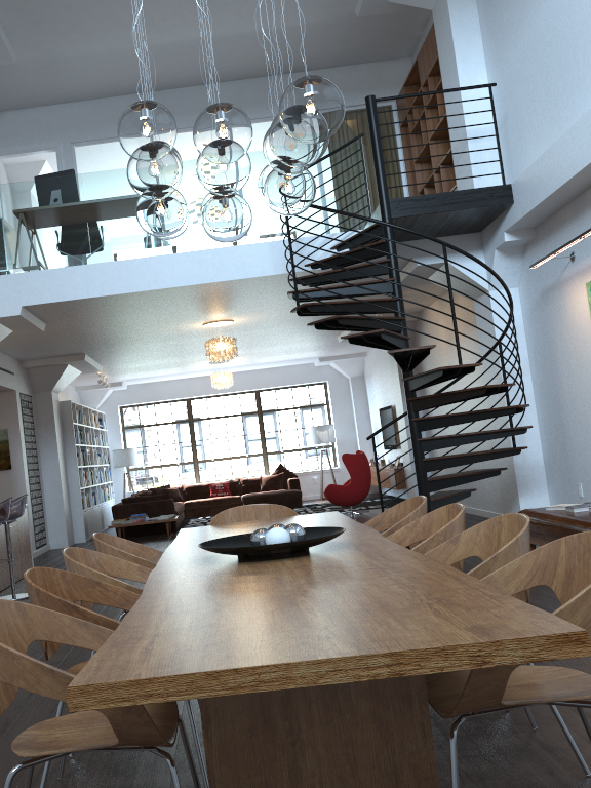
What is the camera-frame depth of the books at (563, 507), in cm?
707.8
